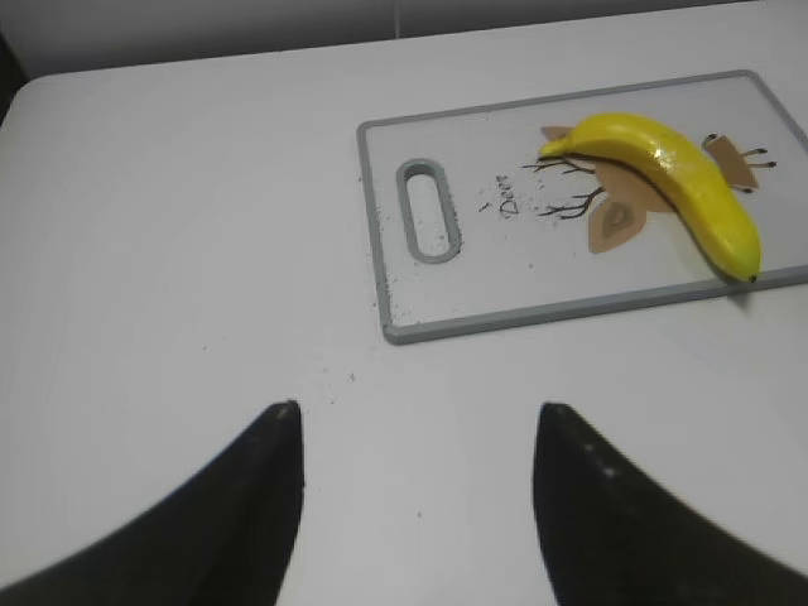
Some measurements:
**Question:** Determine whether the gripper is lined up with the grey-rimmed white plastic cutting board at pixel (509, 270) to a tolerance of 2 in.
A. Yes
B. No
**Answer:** B

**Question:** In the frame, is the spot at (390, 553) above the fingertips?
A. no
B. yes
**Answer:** A

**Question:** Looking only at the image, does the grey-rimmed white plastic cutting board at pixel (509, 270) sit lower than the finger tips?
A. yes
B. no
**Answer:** B

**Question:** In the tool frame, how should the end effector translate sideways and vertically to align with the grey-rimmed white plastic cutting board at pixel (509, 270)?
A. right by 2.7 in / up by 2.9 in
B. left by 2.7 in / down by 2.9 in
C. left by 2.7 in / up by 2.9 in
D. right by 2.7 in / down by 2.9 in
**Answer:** D

